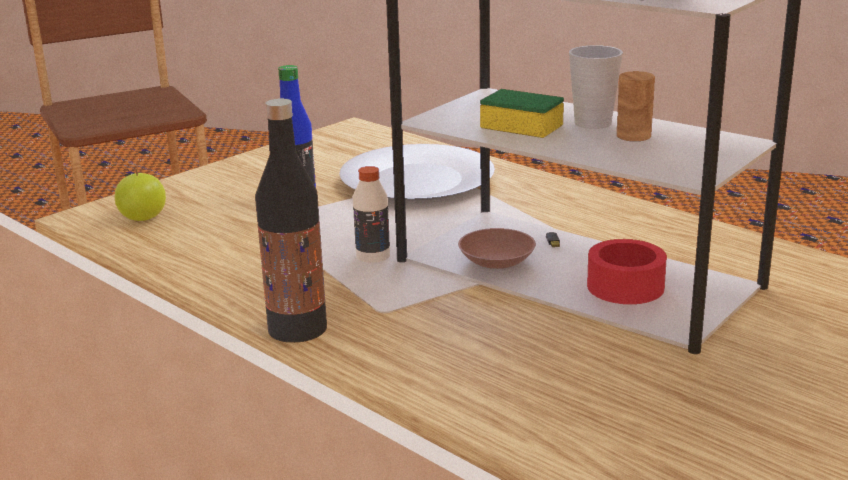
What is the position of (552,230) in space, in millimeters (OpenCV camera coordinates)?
(194, -14, 1636)

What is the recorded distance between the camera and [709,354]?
130.5cm

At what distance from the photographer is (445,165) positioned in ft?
6.269

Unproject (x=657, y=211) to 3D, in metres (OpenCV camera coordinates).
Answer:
(0.369, -0.045, 1.713)

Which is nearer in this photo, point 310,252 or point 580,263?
point 310,252

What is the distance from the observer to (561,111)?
144.0 centimetres

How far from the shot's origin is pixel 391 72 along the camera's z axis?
1.447 m

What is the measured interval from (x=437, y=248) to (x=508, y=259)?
5.61 inches

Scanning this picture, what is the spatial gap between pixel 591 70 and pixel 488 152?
30.5 centimetres

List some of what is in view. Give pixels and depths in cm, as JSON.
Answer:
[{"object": "plate", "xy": [421, 169], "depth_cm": 189.8}, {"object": "bowl", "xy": [497, 247], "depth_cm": 157.1}]

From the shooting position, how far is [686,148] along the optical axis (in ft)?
4.461

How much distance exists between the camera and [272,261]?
131.9cm

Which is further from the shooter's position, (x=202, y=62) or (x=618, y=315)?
(x=202, y=62)

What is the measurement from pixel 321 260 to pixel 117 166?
3.139m

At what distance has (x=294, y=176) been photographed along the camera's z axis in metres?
1.287

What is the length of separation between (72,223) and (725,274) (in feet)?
3.310

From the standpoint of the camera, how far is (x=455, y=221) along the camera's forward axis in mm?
1692
